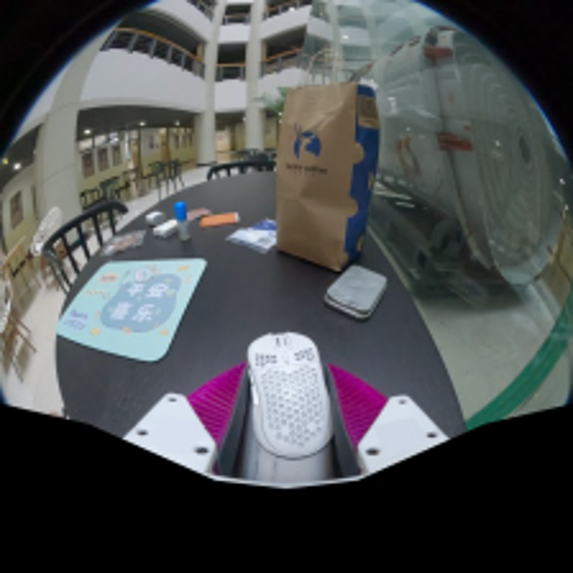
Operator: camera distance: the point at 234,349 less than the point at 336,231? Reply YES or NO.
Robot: YES.
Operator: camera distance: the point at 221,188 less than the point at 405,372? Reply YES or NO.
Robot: NO.
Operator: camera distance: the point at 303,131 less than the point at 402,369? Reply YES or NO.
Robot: NO.
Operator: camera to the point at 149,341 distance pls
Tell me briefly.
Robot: 0.223 m.
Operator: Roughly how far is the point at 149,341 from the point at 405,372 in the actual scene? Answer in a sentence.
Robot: They're about 0.290 m apart.
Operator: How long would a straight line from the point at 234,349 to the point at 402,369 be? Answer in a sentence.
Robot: I get 0.182 m.
